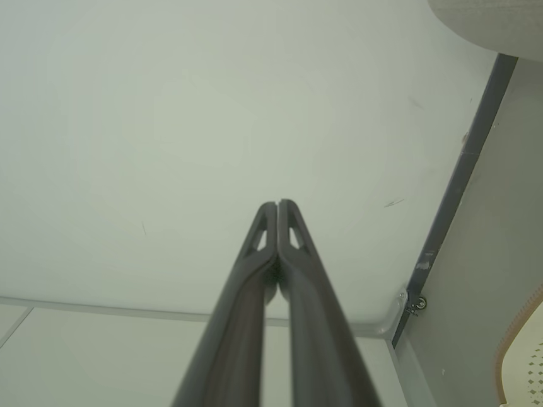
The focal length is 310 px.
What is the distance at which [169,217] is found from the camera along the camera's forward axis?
89.4 centimetres

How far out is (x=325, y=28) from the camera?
67.2 cm

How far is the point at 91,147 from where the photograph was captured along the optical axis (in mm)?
786

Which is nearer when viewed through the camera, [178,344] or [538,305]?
[538,305]

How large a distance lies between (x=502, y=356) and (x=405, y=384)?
0.566 m

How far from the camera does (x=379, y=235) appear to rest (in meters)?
0.949

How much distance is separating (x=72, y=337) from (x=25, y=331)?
0.503 feet

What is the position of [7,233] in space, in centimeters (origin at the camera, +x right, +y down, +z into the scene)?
(-81.0, 9.0, 91.6)

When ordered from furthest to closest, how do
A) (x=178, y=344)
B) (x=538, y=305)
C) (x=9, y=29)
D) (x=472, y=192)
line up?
(x=178, y=344) → (x=472, y=192) → (x=9, y=29) → (x=538, y=305)

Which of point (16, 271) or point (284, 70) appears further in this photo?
point (16, 271)

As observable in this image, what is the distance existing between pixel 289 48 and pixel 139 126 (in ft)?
1.294

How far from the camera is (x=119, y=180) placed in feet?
2.729

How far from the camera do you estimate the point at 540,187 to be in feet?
2.069

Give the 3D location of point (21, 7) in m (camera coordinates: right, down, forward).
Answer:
(-0.506, -0.399, 0.624)

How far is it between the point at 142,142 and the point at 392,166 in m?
0.643

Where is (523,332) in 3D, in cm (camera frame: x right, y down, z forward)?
(38.2, 19.6, 46.1)

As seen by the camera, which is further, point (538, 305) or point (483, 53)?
point (483, 53)

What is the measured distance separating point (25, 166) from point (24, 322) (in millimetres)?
542

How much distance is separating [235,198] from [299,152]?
217 mm

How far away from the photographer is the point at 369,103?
29.65 inches

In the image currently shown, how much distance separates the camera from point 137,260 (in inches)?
38.15

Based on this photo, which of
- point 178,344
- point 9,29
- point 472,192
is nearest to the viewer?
point 9,29

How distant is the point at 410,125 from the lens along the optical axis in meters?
0.781
